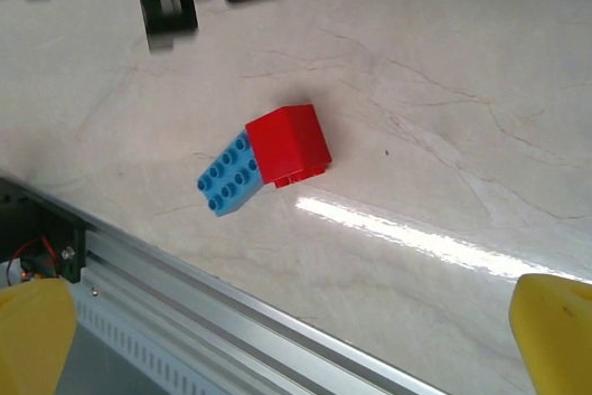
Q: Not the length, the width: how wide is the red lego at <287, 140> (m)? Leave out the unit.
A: 0.042
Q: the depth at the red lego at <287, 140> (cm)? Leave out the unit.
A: 25.0
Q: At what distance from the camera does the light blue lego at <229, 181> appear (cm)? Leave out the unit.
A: 29.6
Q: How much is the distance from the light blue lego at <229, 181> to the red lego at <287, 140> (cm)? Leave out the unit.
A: 6.6
